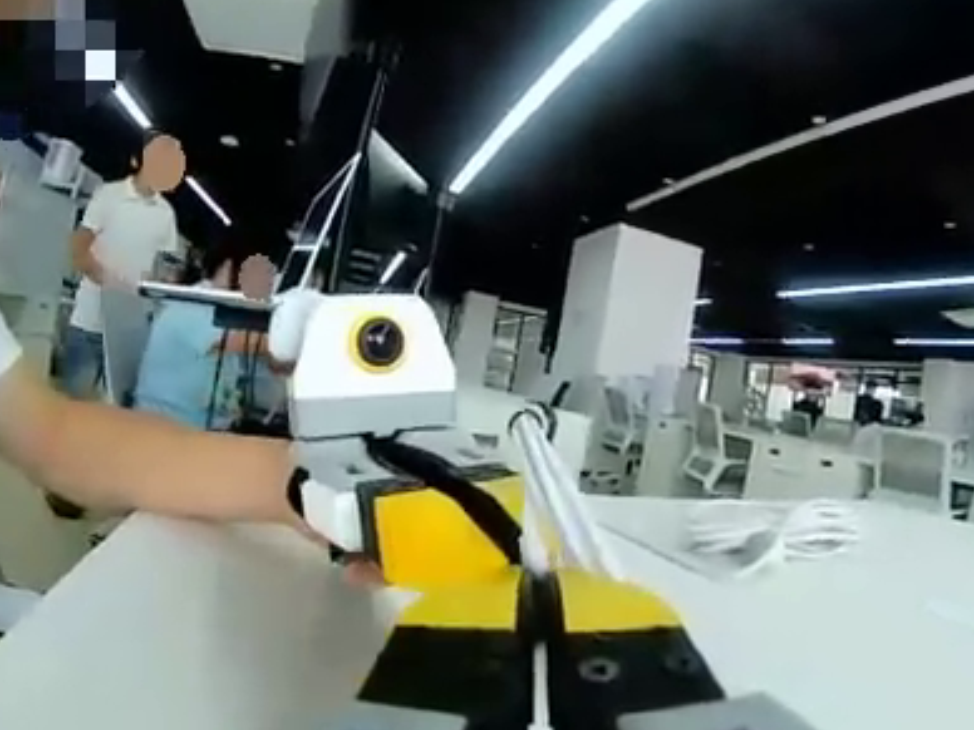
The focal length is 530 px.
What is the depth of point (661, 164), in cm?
406.2
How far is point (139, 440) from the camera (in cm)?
28.5
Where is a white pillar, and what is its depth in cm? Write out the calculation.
Position in the image: (631, 277)
Edge pixels: (566, 298), (690, 317)
Size in the image = sqrt((690 - 566)^2 + (317 - 298)^2) = 125 px
Physical size ≈ 128.4 cm
Depth = focal length * physical size / size in the image = 530 * 128.4 / 125 = 544.4 cm
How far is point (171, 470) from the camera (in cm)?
28.7
